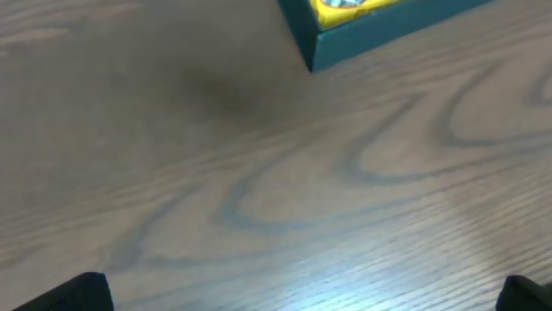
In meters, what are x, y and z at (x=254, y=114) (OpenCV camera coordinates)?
(-0.019, -0.037, 0.382)

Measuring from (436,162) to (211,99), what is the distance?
210 millimetres

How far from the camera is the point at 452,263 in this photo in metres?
0.354

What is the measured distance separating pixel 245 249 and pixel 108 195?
0.129m

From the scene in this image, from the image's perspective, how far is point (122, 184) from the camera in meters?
0.375

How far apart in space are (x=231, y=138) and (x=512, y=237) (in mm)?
262

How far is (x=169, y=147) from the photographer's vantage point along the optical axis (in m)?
0.380

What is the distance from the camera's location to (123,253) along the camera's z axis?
365 millimetres

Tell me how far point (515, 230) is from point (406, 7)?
0.702 ft

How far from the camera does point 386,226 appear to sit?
36.1 cm

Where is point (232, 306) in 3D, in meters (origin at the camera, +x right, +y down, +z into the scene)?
(-0.036, 0.126, 0.355)

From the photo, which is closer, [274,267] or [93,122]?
[274,267]

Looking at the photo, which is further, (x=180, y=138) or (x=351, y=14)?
(x=180, y=138)

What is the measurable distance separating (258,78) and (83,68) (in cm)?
16.1

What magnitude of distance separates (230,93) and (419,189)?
19.0 centimetres

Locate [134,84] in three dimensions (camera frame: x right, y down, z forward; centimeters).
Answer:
(-12.9, -6.5, 39.1)

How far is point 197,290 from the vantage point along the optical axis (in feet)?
1.173

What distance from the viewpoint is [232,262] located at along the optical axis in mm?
361

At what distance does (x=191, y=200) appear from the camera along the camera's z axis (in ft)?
1.217

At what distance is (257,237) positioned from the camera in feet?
1.193
